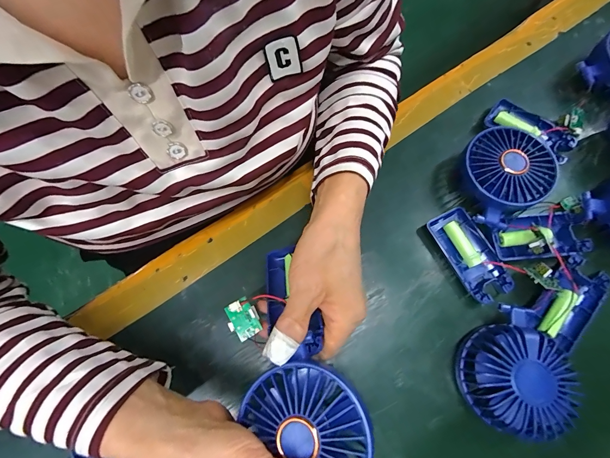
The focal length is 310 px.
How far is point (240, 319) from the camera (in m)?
0.238
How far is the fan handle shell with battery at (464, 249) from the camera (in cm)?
31.2
